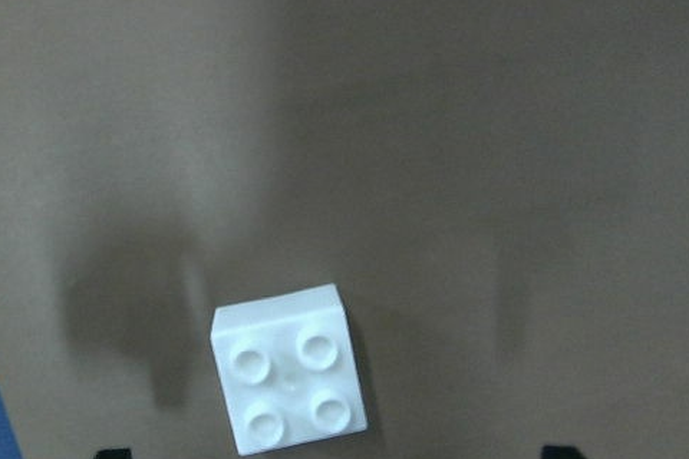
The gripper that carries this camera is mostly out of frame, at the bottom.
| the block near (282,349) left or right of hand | left |
